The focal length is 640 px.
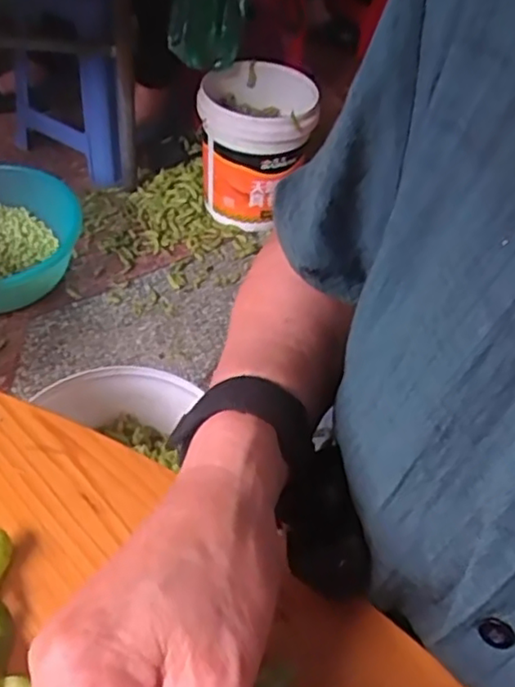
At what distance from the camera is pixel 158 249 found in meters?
1.632

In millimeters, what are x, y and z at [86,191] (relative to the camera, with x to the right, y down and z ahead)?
(-500, -443, 1862)

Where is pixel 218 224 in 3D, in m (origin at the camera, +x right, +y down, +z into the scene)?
(-0.106, -0.325, 1.749)

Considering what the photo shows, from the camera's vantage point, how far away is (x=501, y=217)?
0.681ft

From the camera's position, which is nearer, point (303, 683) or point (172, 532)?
point (172, 532)

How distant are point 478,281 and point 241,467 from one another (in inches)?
4.19

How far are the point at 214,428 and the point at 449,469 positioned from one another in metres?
0.090

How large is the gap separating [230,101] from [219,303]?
626 millimetres

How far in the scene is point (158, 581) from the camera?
0.649 feet

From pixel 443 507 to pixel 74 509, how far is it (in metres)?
0.171

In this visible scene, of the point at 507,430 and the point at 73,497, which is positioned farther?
the point at 73,497

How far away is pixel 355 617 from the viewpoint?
0.288 m

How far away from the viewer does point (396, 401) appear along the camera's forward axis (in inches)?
9.84

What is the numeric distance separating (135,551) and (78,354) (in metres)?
1.190

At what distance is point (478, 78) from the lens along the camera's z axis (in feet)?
0.722

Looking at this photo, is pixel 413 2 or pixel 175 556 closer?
pixel 175 556

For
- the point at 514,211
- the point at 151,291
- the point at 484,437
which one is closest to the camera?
the point at 514,211

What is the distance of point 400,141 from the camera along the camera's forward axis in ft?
0.852

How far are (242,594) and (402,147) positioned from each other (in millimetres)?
179

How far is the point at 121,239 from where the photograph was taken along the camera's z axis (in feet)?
5.408

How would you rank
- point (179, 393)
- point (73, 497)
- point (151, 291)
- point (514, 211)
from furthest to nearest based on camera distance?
1. point (151, 291)
2. point (179, 393)
3. point (73, 497)
4. point (514, 211)

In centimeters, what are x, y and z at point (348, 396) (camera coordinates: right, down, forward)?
(4.1, 2.4, 29.0)

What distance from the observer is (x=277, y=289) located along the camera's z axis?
1.100 feet
